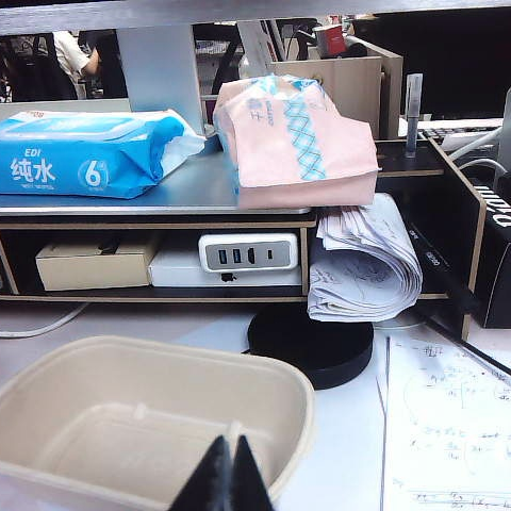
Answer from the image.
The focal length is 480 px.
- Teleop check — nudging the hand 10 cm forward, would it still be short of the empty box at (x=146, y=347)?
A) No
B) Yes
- B
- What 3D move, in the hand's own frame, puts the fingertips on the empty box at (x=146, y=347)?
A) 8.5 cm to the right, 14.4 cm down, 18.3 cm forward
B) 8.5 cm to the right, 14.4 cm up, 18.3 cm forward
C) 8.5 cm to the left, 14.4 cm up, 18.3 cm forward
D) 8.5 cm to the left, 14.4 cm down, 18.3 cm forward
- D
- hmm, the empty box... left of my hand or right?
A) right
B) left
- B
